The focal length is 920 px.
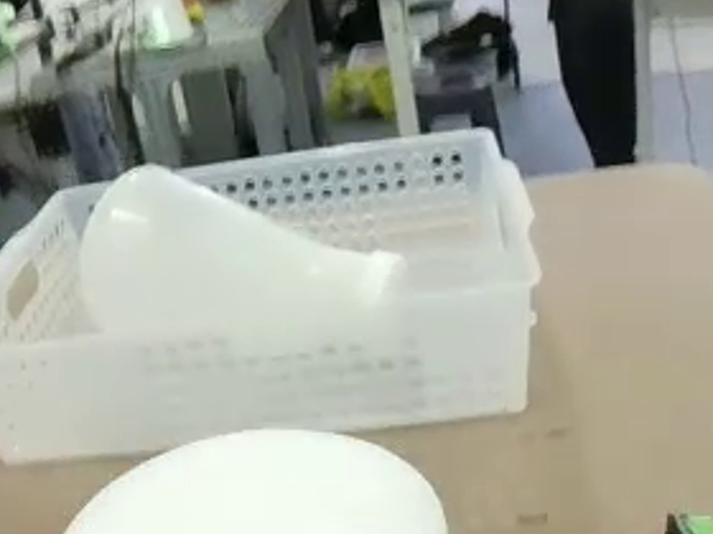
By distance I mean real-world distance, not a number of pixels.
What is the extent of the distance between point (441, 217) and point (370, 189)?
0.049 m

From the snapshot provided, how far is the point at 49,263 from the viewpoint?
549mm

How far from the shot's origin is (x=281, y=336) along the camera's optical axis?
1.302ft

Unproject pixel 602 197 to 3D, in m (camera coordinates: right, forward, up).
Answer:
(0.173, 0.635, 0.051)

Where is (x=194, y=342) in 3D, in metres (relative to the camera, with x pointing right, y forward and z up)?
(-0.071, 0.399, -0.032)

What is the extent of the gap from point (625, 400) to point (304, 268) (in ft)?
0.567

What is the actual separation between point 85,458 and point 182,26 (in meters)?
1.926

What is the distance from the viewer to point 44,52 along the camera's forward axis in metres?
2.407

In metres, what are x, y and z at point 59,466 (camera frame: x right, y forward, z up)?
(-0.150, 0.439, -0.098)

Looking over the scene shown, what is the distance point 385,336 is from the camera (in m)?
0.396

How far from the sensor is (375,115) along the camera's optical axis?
12.858 feet

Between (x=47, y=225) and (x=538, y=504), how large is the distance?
0.352 meters

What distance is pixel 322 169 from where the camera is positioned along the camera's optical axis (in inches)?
22.48

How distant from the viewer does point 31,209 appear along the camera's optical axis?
3064mm

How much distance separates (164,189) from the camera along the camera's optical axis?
49.8 centimetres

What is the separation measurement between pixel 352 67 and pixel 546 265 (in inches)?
141.45

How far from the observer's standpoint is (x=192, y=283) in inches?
18.68

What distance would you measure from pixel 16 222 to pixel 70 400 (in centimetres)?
287.8
